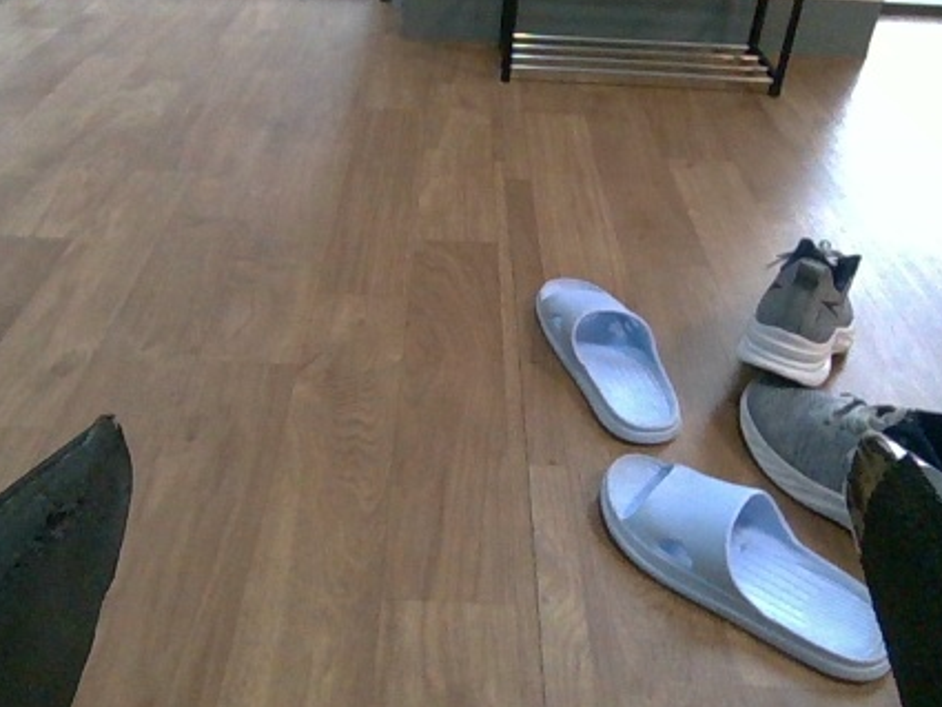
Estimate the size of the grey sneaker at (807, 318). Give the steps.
Physical span ≈ 13.8 cm
Edge pixels: (781, 372), (840, 253)
Apparent span = √((840 − 781)² + (372 − 253)²) = 133 px
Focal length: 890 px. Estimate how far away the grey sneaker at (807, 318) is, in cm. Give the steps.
Depth = focal length × physical span / apparent span = 890 × 13.8 / 133 = 92.3 cm
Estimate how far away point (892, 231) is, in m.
1.16
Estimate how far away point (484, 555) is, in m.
0.71
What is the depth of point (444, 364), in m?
0.91
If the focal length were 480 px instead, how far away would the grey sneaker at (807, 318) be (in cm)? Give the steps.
Depth = focal length × physical span / apparent span = 480 × 13.8 / 133 = 49.8 cm
